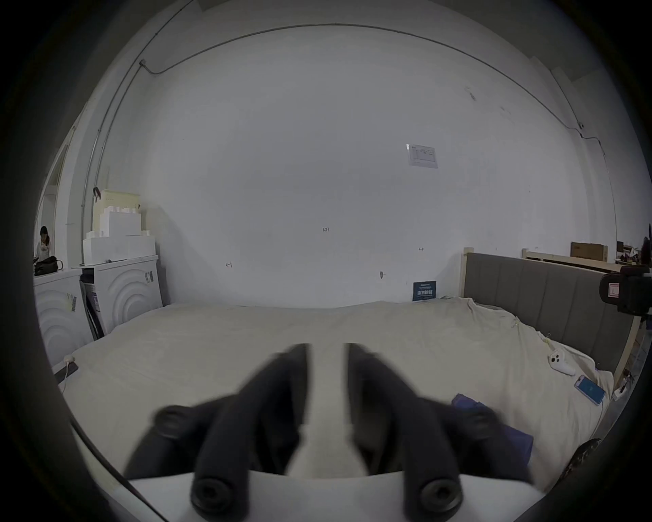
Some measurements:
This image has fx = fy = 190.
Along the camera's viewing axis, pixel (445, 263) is 45.5 in out.
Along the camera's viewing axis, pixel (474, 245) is 44.8 in out.
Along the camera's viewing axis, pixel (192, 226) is 45.3 in out.
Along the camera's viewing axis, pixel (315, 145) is 42.8 in out.
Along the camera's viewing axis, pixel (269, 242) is 45.5 in out.
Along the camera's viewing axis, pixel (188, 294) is 47.3 in out.
